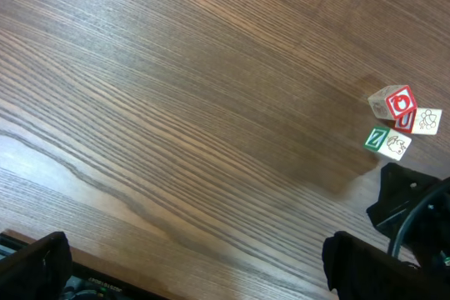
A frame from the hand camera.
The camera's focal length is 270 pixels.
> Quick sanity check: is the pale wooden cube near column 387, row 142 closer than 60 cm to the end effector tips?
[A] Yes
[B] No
A
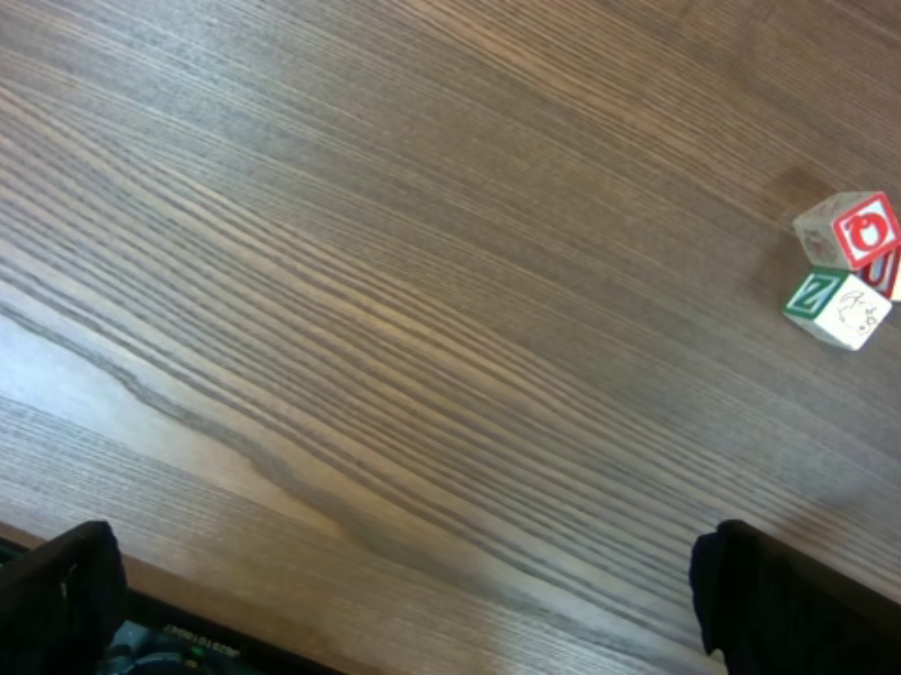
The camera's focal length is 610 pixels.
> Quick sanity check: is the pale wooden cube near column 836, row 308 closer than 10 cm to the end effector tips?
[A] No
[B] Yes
A
